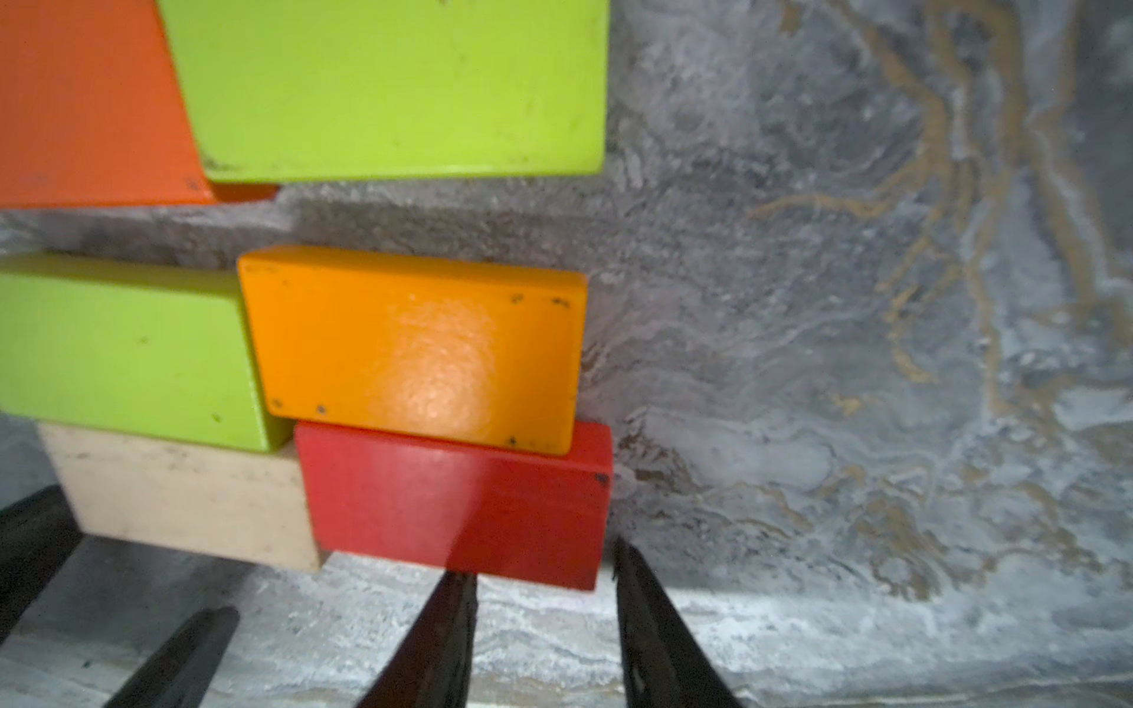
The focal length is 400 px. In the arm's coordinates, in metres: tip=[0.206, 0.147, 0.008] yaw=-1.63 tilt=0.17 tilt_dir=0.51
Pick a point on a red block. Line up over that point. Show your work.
Red block: at (419, 500)
Spot straight below the gripper: (552, 560)
Offset right in the picture ≈ -0.025 m
Offset up in the picture ≈ 0.029 m
Picture right, in the arm's axes = (cos(yaw), sin(yaw)) = (cos(-1.63), sin(-1.63)) = (-0.059, -0.998)
Picture up, in the arm's axes = (-sin(yaw), cos(yaw)) = (0.998, -0.059)
Move = offset right × picture right + offset up × picture up = -0.025 × (-0.059, -0.998) + 0.029 × (0.998, -0.059) = (0.030, 0.023) m
Target = tip + move = (0.206, 0.147) + (0.030, 0.023) = (0.236, 0.170) m
Length of the move = √(0.030² + 0.023²) = 0.038 m
Lined up before the move (within 0.02 m)? 0.038 ≥ 0.02, so no
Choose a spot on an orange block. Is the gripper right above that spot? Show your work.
Orange block: at (431, 347)
Spot straight below the gripper: (552, 560)
Offset right in the picture ≈ -0.019 m
Offset up in the picture ≈ 0.057 m
Picture right, in the arm's axes = (cos(yaw), sin(yaw)) = (cos(-1.63), sin(-1.63)) = (-0.059, -0.998)
Picture up, in the arm's axes = (-sin(yaw), cos(yaw)) = (0.998, -0.059)
Move = offset right × picture right + offset up × picture up = -0.019 × (-0.059, -0.998) + 0.057 × (0.998, -0.059) = (0.058, 0.016) m
Target = tip + move = (0.206, 0.147) + (0.058, 0.016) = (0.264, 0.163) m
Length of the move = √(0.058² + 0.016²) = 0.060 m
Lined up (within 0.02 m)? 0.060 ≥ 0.02, so no
